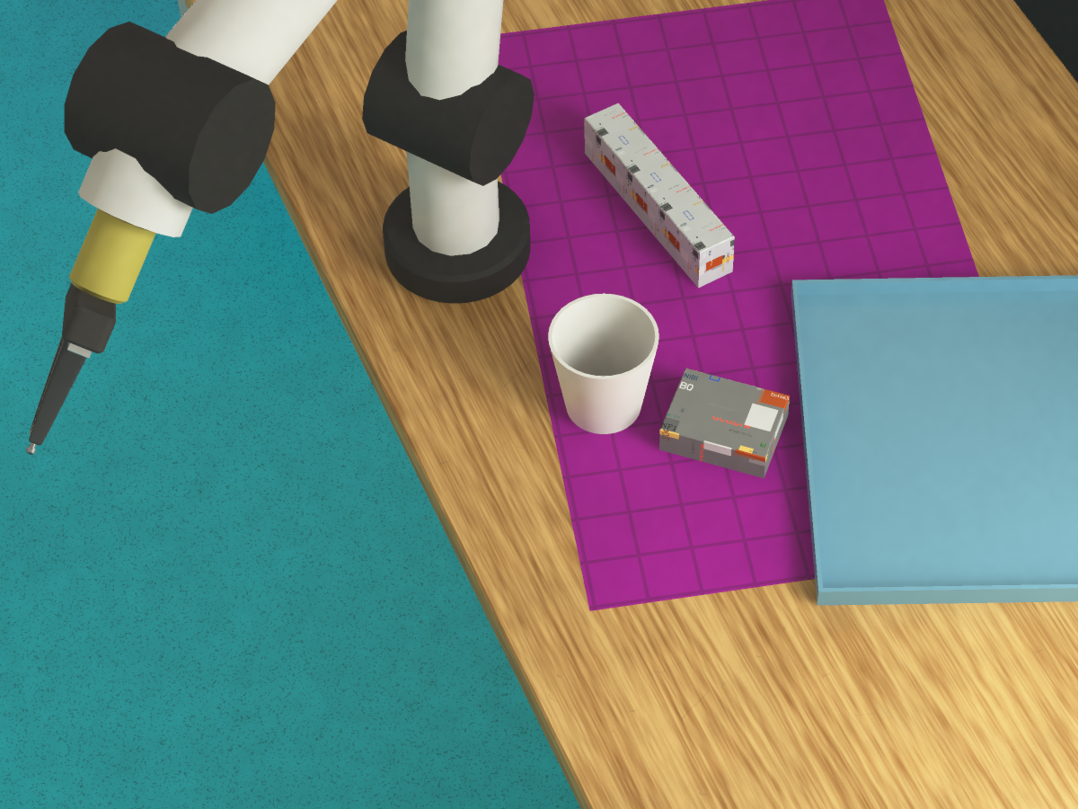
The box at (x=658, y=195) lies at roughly 7.3 ft from the camera.
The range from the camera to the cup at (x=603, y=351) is 7.1 ft.
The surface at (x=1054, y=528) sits 6.8 ft from the camera.
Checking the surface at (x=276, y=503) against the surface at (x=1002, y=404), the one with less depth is the surface at (x=1002, y=404).
